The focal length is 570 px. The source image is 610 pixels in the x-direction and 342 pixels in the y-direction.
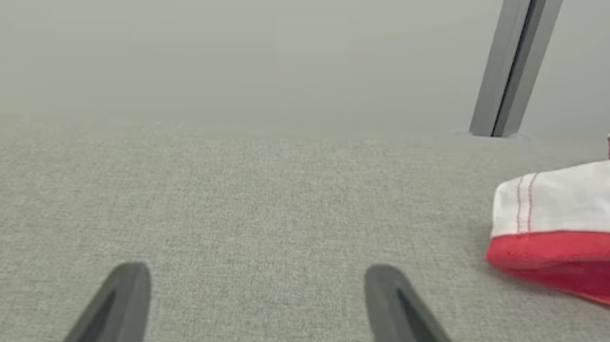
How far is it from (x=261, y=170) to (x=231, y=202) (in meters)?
0.046

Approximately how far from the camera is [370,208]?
1.000ft

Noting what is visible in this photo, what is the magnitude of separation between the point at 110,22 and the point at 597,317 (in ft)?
2.000

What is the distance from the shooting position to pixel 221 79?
70.3 centimetres

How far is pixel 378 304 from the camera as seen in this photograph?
0.312 feet

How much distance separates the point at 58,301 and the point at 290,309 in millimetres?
97

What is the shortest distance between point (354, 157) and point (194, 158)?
10.2 cm

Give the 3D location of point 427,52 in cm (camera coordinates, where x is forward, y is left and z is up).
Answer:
(68.6, -14.3, 13.7)

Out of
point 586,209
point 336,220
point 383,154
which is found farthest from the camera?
point 383,154

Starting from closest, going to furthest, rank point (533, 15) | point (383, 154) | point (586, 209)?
1. point (586, 209)
2. point (383, 154)
3. point (533, 15)

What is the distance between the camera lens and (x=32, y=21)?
0.672 m

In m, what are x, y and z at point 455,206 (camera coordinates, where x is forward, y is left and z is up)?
(0.313, -0.082, -0.020)

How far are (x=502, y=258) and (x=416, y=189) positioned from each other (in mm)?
87

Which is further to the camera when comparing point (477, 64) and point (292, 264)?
point (477, 64)

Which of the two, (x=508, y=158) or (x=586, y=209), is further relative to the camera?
(x=508, y=158)

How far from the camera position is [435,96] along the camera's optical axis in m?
0.711

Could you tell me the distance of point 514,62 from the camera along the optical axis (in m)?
0.717

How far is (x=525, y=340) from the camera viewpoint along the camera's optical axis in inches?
8.69

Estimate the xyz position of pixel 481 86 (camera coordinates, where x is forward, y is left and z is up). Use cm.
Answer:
(70.6, -21.3, 10.0)

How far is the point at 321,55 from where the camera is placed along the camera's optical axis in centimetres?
68.8

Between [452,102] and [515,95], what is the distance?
3.09 inches

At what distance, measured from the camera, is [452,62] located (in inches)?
27.23
